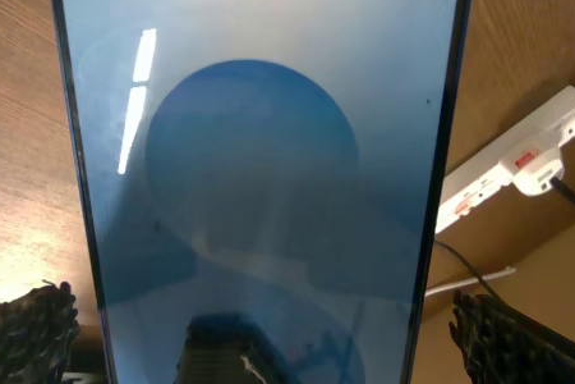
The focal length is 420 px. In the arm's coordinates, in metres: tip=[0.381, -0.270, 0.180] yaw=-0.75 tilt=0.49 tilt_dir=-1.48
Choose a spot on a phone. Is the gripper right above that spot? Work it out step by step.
Phone: at (261, 48)
Going straight down, the gripper lands at: (269, 312)
Error right in the image ≈ 0.007 m
Error up in the image ≈ 0.054 m
Image right, in the arm's axes = (cos(yaw), sin(yaw)) = (cos(-0.75), sin(-0.75)) = (0.732, -0.682)
Image up, in the arm's axes = (-sin(yaw), cos(yaw)) = (0.682, 0.732)
Move = error right · image right + error up · image up = 0.007 · (0.732, -0.682) + 0.054 · (0.682, 0.732) = (0.042, 0.035) m
Target = tip + move = (0.381, -0.270) + (0.042, 0.035) = (0.423, -0.235) m
Length of the move = √(0.042² + 0.035²) = 0.055 m
Lined up (within 0.02 m)? 0.055 ≥ 0.02, so no
